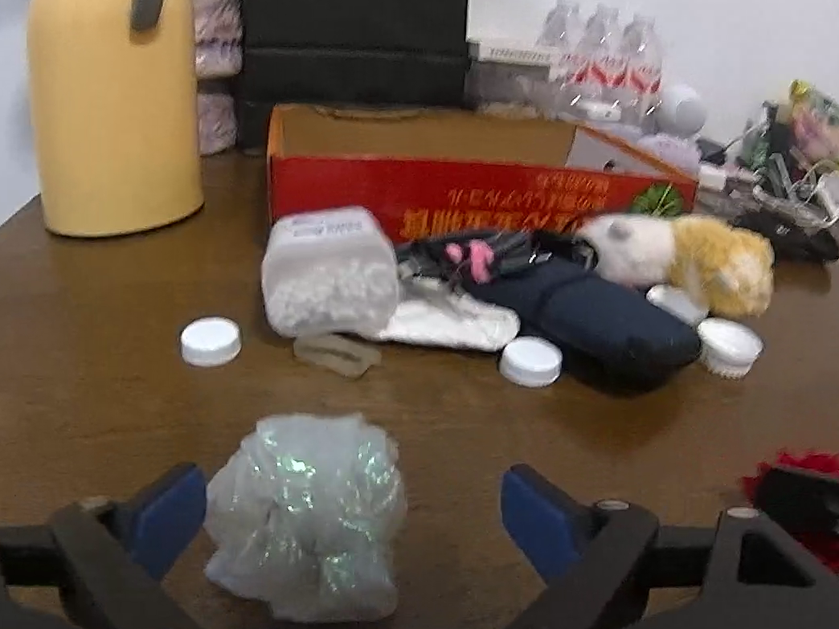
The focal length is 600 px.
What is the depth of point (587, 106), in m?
0.669
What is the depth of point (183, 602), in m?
0.167
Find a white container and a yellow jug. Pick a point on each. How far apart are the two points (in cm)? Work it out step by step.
White container: at (329, 272), depth ≈ 28.2 cm
Yellow jug: at (111, 11), depth ≈ 34.3 cm
Offset in the image plane ≈ 24.8 cm
Depth offset = 34.3 - 28.2 = 6.1 cm
Straight-line distance = √(offset in the image plane² + depth offset²) = √(24.8² + 6.1²) = 25.5 cm
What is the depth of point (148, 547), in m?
0.109
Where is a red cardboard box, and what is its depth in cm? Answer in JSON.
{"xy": [427, 171], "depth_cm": 38.0}
